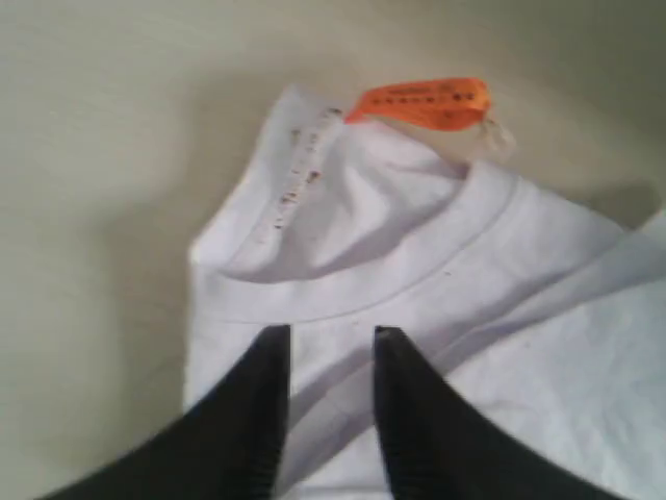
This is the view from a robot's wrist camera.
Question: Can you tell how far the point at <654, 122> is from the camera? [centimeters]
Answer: 23.3 cm.

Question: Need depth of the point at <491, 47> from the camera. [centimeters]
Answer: 22.4 cm.

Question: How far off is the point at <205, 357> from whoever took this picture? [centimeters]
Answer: 20.2 cm.

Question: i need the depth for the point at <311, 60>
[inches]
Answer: 8.4 in.

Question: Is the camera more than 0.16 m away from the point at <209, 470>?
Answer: No.

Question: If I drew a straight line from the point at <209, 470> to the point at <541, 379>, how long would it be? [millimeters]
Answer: 192 mm.

